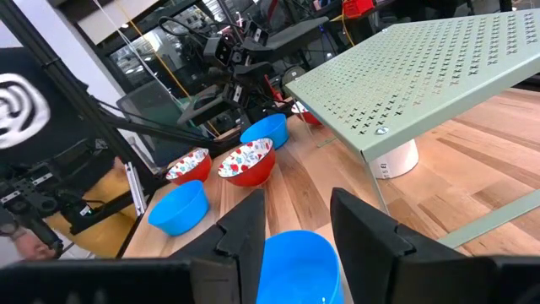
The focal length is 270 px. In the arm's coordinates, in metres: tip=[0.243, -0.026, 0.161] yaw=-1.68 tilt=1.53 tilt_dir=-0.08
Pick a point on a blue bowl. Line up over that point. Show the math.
Blue bowl: pixel (295, 262)
Spot straight below the gripper: below the picture
Offset right in the picture ≈ -0.069 m
Offset up in the picture ≈ 0.133 m
Picture right, in the arm's axes = (cos(yaw), sin(yaw)) = (cos(-1.68), sin(-1.68)) = (-0.109, -0.994)
Picture up, in the arm's axes = (-sin(yaw), cos(yaw)) = (0.994, -0.109)
Move = offset right × picture right + offset up × picture up = -0.069 × (-0.109, -0.994) + 0.133 × (0.994, -0.109) = (0.140, 0.054) m
New position = tip + move = (0.243, -0.026) + (0.140, 0.054) = (0.383, 0.028) m
Distance to move = √(0.140² + 0.054²) = 0.150 m
Lined up before the move (within 0.02 m)? 0.150 ≥ 0.02, so no
